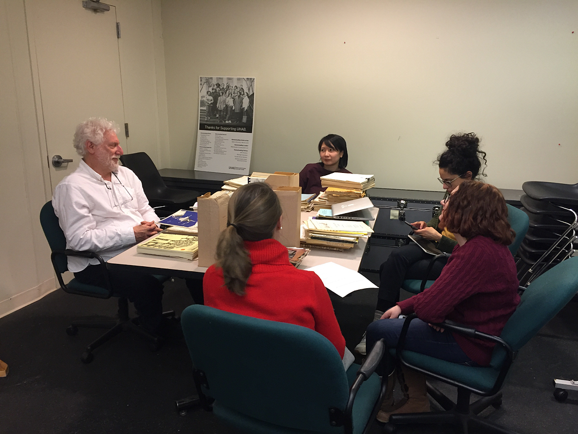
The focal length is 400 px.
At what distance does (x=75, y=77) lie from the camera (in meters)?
3.26

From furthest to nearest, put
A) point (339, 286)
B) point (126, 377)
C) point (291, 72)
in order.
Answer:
point (291, 72), point (126, 377), point (339, 286)

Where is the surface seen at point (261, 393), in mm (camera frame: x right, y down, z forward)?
(-77, 495, 1125)

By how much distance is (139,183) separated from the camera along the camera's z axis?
8.96ft

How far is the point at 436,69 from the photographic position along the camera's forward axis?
11.6 feet

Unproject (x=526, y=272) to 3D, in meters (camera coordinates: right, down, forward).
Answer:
(1.57, 0.36, 2.65)

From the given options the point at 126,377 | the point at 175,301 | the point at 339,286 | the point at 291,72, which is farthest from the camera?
the point at 291,72

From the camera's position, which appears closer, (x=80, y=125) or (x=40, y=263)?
(x=80, y=125)

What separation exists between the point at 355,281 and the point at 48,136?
8.79 feet

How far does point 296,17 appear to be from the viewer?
3.79 meters

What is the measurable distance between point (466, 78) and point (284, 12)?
1782 millimetres

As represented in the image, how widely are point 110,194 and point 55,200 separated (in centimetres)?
29

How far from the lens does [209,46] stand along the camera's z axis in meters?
4.12

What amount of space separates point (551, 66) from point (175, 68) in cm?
353

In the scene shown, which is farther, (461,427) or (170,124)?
(170,124)

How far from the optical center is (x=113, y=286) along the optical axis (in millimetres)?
2232

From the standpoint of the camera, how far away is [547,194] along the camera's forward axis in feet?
8.31

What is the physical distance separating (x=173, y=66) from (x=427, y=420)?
4.01 meters

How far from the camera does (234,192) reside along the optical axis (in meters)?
1.33

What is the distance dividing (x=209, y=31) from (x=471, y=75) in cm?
256

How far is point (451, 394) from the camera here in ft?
6.89

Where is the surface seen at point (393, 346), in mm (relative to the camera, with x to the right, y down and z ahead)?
(438, 540, 1678)

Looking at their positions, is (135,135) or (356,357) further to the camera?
(135,135)
